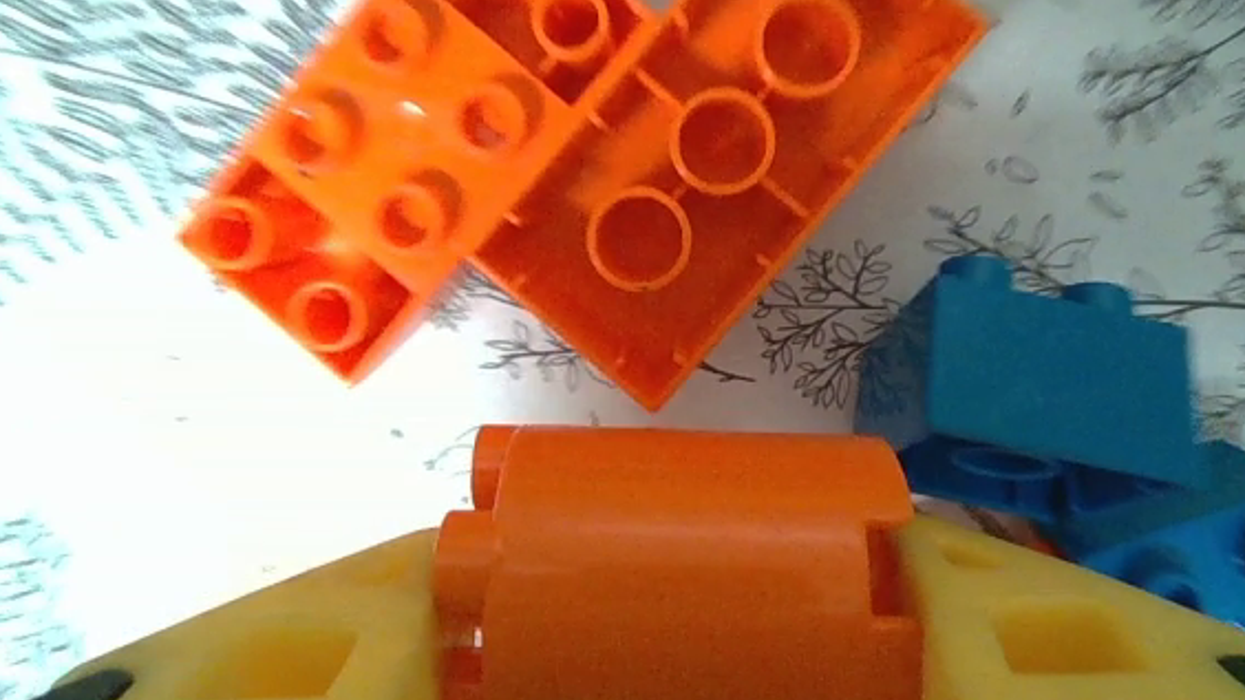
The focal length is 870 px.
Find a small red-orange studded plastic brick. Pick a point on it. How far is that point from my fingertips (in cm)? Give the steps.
Where the fingertips would meet: at (668, 566), depth ≈ 9.3 cm
Small red-orange studded plastic brick: at (811, 38), depth ≈ 10.9 cm
Ahead = object depth − fingertip depth = 10.9 − 9.3 = 1.6 cm
Right of the fingertips ≈ 1.8 cm
Down from the fingertips ≈ -6.1 cm
Distance = √(ahead² + right² + down²) = √(1.6² + 1.8² + (-6.1)²) = 6.6 cm
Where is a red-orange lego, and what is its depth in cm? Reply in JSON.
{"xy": [647, 590], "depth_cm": 7.7}
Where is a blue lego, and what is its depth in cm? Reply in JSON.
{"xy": [1232, 548], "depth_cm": 11.2}
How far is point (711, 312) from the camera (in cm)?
11.1
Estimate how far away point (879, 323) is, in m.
0.130
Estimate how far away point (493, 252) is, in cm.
11.0
